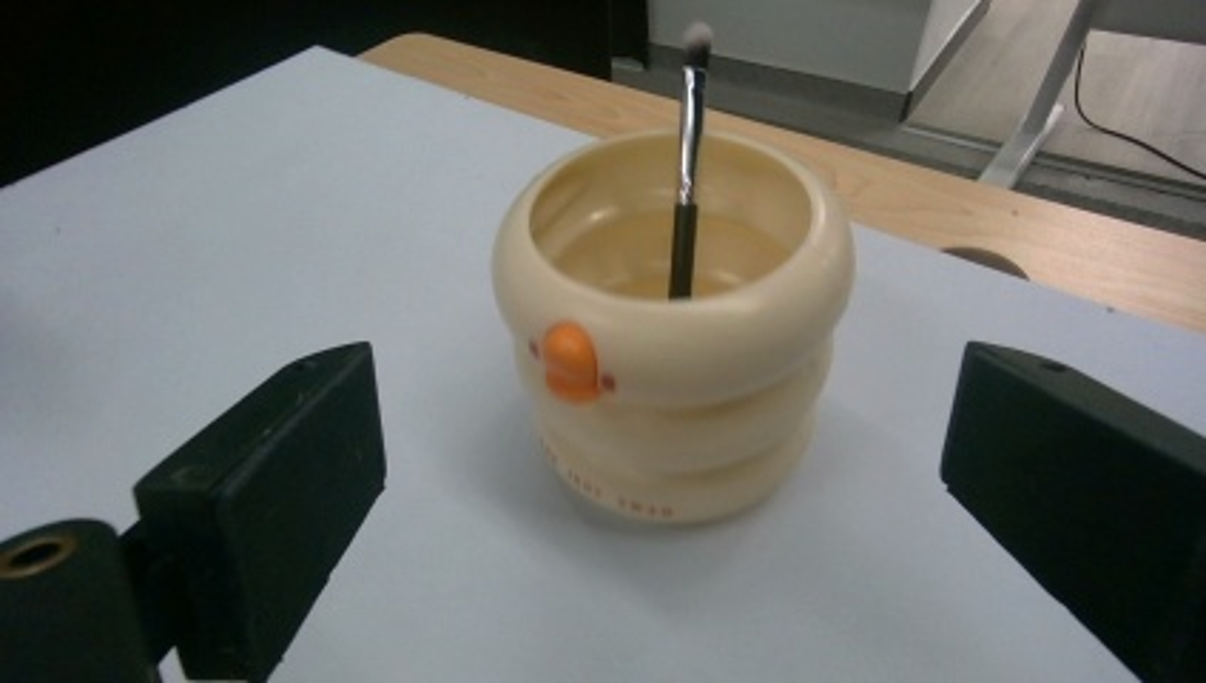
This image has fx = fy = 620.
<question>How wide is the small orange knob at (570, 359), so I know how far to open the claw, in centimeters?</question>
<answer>1.2cm</answer>
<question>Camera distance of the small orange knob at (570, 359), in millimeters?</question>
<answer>149mm</answer>
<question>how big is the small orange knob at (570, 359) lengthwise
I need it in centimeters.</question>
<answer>1.9cm</answer>
